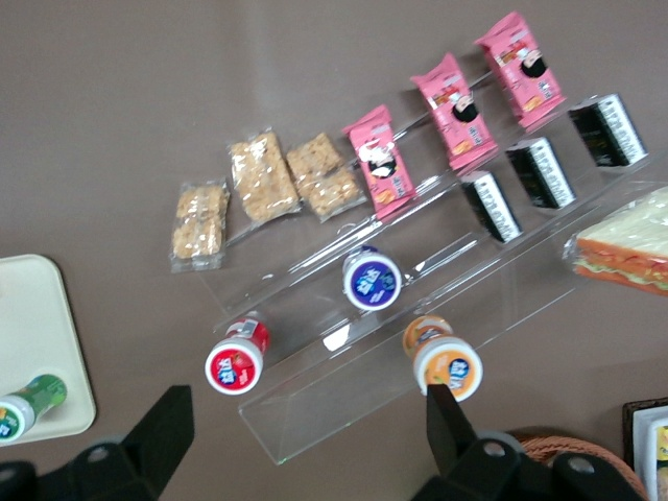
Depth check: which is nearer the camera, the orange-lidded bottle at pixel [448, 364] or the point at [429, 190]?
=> the orange-lidded bottle at pixel [448, 364]
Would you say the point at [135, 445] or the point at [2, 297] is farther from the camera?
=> the point at [2, 297]
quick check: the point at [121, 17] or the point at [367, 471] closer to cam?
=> the point at [121, 17]
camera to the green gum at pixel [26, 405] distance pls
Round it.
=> about 51 centimeters
